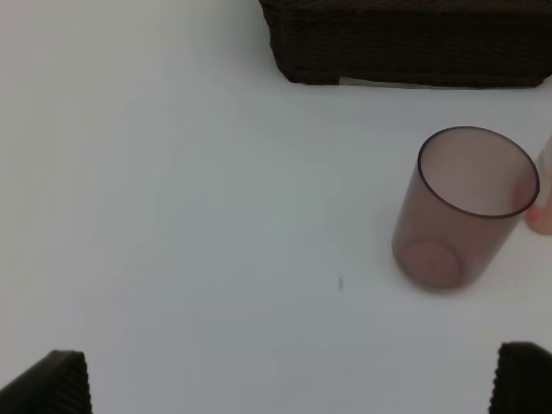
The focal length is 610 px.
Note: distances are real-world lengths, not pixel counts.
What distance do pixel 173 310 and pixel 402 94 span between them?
292mm

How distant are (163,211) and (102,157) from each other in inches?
3.04

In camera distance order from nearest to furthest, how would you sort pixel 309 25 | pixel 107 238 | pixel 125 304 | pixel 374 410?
pixel 374 410 → pixel 125 304 → pixel 107 238 → pixel 309 25

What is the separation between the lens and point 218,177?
0.49 m

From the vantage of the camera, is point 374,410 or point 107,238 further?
point 107,238

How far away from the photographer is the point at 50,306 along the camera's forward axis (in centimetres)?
41.4

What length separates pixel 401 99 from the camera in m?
0.56

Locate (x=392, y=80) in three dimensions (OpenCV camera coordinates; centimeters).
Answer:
(10.4, -11.3, 55.3)

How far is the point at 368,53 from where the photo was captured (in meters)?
0.52

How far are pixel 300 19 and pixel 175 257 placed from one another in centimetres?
20.9

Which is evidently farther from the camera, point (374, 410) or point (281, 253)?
point (281, 253)

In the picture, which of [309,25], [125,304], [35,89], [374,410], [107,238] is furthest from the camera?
[35,89]

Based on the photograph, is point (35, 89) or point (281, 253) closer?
point (281, 253)

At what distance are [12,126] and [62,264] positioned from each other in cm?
15.0

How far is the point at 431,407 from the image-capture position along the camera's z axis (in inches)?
15.16

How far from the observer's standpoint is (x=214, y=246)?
45.1cm

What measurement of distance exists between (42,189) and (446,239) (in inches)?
11.91

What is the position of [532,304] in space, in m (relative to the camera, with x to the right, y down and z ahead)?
(0.179, 0.068, 0.435)

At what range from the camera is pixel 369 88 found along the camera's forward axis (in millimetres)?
565

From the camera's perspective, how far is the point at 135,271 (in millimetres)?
435

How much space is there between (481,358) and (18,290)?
314mm

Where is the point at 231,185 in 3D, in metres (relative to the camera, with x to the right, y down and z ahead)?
(-0.035, -0.017, 0.489)

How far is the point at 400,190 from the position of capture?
0.49 m
